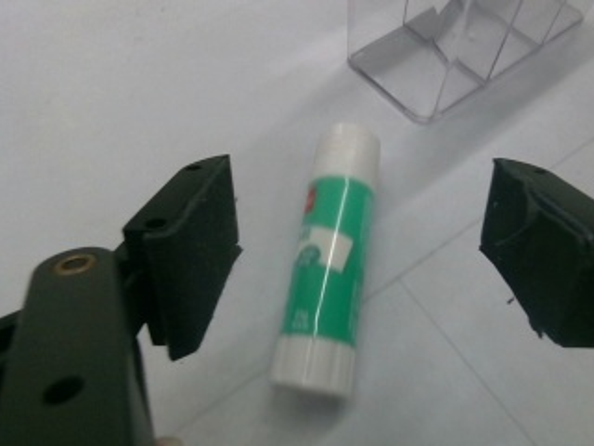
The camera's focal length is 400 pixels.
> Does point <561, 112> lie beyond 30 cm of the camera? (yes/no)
No
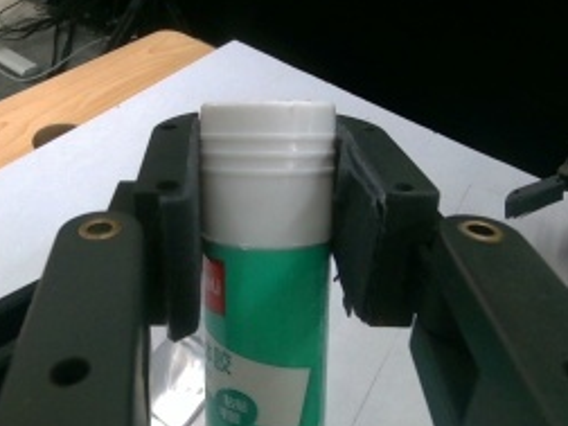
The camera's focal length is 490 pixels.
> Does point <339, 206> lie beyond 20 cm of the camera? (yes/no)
No
